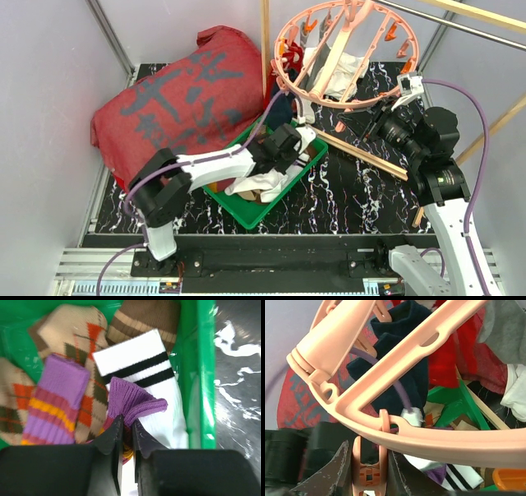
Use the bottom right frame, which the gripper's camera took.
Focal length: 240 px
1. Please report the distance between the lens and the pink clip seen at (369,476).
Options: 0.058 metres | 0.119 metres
0.119 metres
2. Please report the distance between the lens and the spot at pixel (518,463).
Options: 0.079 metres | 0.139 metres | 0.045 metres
0.079 metres
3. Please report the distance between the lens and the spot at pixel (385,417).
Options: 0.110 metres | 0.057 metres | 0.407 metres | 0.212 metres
0.110 metres
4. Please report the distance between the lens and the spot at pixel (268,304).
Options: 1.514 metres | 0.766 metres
0.766 metres
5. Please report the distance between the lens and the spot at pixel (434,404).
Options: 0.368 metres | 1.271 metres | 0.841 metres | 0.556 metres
0.556 metres
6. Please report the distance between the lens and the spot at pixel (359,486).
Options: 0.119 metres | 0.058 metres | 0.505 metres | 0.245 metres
0.119 metres
